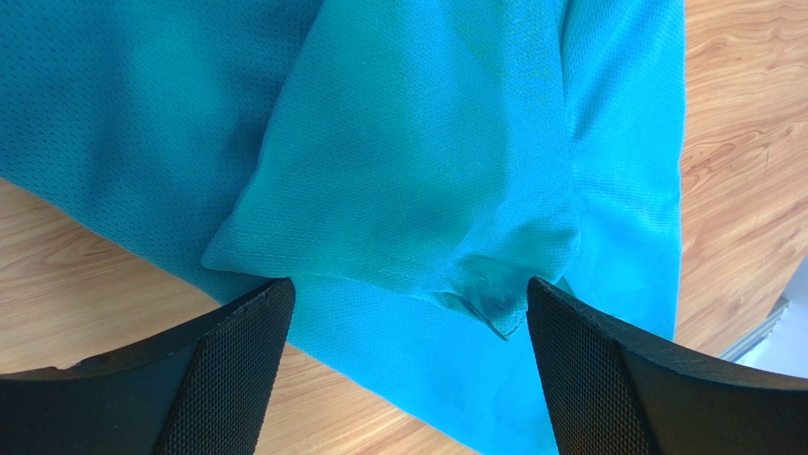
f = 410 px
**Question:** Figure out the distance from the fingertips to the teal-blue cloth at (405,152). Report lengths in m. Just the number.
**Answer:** 0.047

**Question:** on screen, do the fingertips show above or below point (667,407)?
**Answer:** above

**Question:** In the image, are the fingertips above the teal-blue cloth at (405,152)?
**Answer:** no

